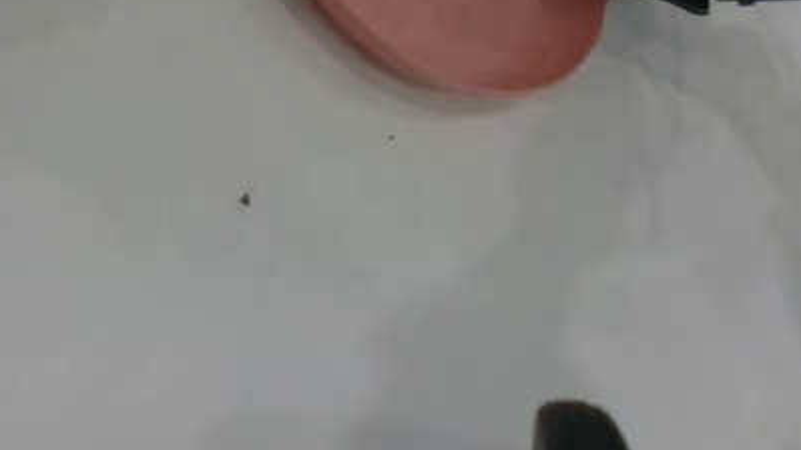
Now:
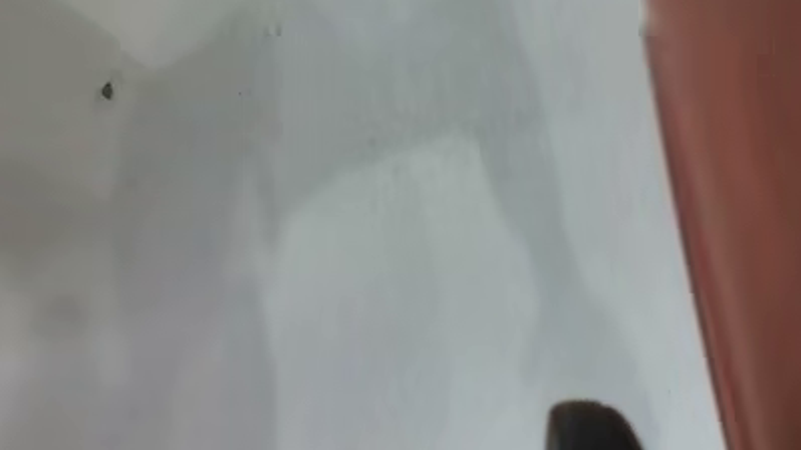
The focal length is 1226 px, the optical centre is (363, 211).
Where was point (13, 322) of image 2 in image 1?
[194, 364]
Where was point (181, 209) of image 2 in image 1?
[321, 280]
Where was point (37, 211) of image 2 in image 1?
[204, 291]
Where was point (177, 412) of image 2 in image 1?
[333, 423]
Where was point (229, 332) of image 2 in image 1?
[374, 364]
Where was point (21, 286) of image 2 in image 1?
[197, 340]
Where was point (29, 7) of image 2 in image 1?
[185, 160]
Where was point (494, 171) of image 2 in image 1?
[639, 222]
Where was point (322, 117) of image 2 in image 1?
[444, 200]
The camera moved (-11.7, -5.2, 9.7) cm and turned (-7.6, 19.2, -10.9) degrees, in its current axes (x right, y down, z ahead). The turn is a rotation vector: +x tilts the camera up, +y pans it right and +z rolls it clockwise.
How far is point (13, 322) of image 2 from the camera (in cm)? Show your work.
Match in image 1: (194, 364)
Lens distortion: small
With the camera's turn undone = (194, 364) rotated by (7.6, -19.2, 10.9) degrees = (-272, 127)
Shift in x = -272 - 13 = -285 px
Pixels from centre = -272 - 363 = -635 px
Depth = (focal length * move right - pixels from centre * move ahead) / shift = (1226 * (-11.7) - (-635) * 9.7) / (-285) = (-14344.2 - (-6159.5)) / (-285) = -8184.7 / (-285) = 28.7 cm
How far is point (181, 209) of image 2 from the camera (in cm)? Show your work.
Match in image 1: (321, 280)
Lens distortion: small
With the camera's turn undone = (321, 280) rotated by (7.6, -19.2, 10.9) degrees = (-108, 64)
Shift in x = -108 - 181 = -289 px
Pixels from centre = -108 - 363 = -471 px
Depth = (focal length * move right - pixels from centre * move ahead) / shift = (1226 * (-11.7) - (-471) * 9.7) / (-289) = (-14344.2 - (-4568.7)) / (-289) = -9775.5 / (-289) = 33.8 cm
